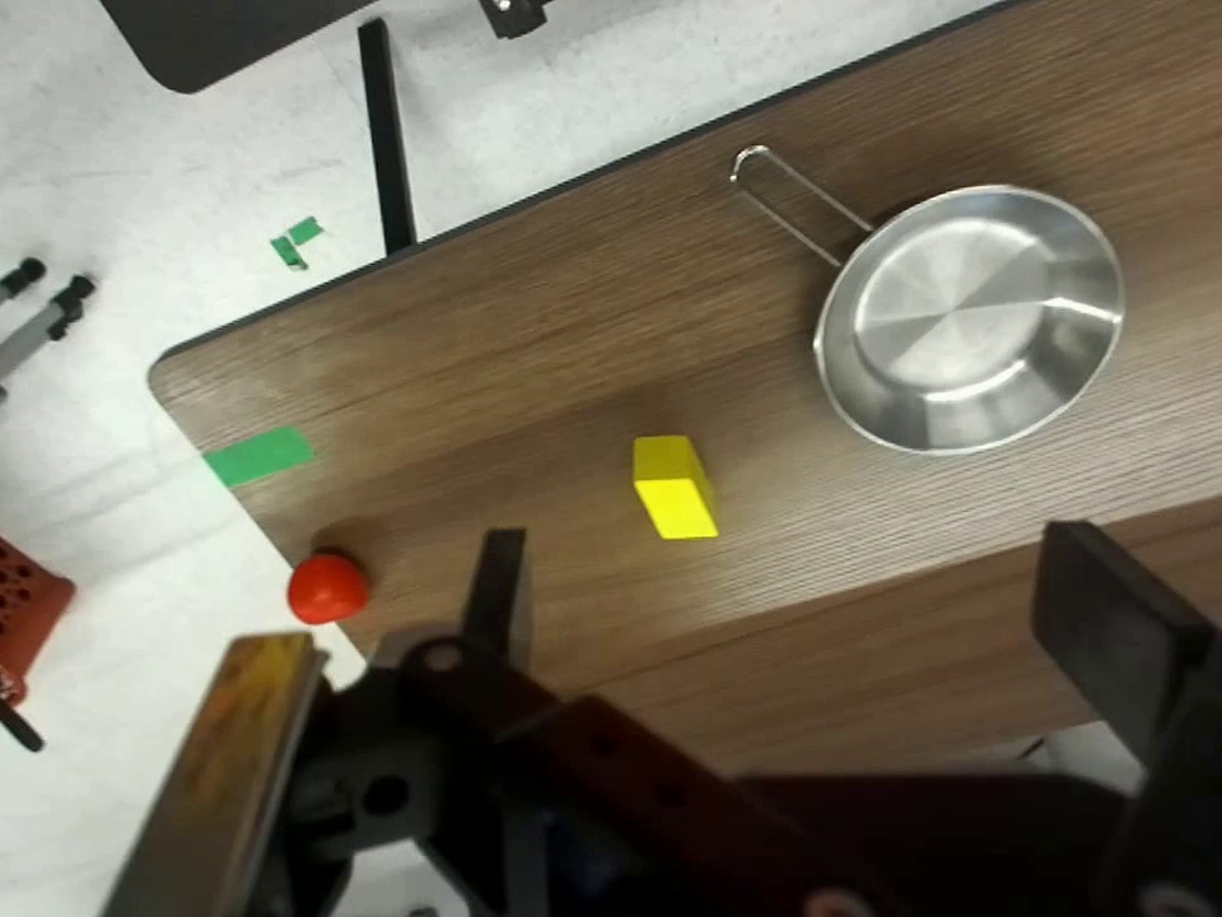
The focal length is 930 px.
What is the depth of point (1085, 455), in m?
0.483
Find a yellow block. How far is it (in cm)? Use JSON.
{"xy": [667, 475], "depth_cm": 46.2}
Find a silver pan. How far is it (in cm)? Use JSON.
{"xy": [973, 307], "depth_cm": 43.9}
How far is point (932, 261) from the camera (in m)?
0.428
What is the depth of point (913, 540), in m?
0.518
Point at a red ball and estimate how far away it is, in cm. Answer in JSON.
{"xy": [329, 581], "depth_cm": 52.3}
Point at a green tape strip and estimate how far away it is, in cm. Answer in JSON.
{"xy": [278, 450], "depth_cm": 50.5}
